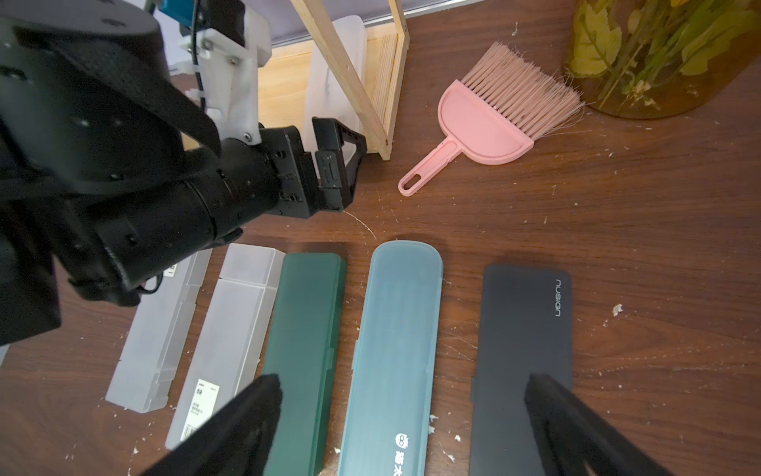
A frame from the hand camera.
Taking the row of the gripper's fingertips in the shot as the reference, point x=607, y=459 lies below it.
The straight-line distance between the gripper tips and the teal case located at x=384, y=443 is 17 centimeters.
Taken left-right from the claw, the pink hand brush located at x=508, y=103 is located 13 centimeters right.
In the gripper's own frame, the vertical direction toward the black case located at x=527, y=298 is down.
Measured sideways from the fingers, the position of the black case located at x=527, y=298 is 11 centimeters right.
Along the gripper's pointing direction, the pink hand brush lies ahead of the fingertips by 27 centimeters.
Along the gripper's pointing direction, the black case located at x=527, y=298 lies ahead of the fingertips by 12 centimeters.
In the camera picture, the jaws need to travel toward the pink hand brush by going up.
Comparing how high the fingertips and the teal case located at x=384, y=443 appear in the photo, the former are higher.
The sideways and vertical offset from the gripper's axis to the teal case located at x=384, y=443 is 1 centimeter left and 16 centimeters down.
